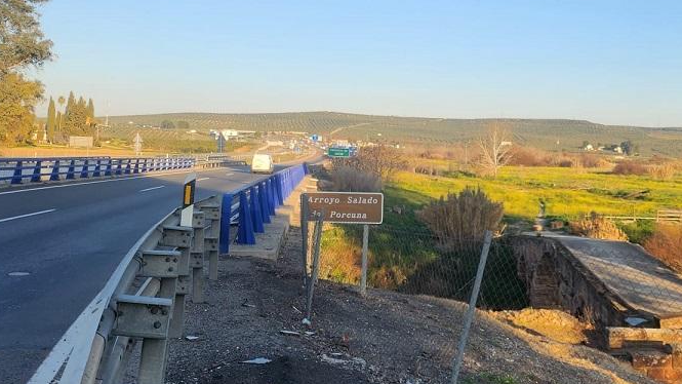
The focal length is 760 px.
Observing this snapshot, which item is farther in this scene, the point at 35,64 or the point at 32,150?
the point at 32,150

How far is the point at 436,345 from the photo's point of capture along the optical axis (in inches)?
409

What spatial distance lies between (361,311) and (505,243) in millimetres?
23575

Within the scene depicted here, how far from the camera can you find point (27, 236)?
50.2ft

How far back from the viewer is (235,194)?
1481cm

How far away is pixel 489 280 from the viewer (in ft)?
104

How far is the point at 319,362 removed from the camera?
23.3ft

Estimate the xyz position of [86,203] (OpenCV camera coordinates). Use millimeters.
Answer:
(-7647, 329, 23943)

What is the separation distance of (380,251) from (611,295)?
32.2 ft

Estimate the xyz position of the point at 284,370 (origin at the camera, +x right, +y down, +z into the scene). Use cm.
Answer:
(-46, 147, 650)

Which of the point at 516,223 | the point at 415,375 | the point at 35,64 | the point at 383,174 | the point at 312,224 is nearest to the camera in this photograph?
the point at 415,375

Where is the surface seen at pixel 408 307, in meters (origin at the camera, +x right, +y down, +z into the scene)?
(1.20, 2.02, 13.49)

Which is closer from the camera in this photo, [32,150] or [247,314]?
[247,314]

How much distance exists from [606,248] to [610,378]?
738 inches

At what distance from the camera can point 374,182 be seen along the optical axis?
3887 centimetres

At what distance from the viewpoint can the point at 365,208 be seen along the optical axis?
471 inches

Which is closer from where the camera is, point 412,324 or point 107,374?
point 107,374

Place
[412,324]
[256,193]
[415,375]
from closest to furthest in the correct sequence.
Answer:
[415,375] < [412,324] < [256,193]

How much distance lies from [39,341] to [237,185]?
31159 millimetres

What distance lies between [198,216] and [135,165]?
40.0 metres

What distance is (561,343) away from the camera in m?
15.5

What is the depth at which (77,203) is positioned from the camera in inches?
935

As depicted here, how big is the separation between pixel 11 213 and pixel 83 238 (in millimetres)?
5195
